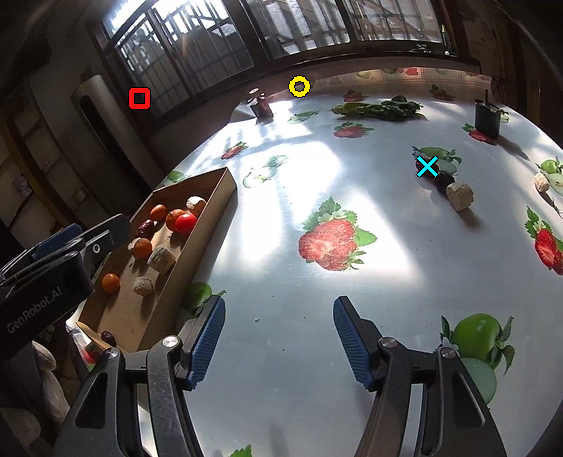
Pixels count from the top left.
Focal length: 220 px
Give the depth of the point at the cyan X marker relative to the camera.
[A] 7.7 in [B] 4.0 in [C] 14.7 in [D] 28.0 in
[A] 7.7 in

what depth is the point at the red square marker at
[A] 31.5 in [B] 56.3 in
[B] 56.3 in

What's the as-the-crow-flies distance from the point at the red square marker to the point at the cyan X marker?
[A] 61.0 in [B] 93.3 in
[B] 93.3 in

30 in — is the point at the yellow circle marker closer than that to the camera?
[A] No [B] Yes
[B] Yes

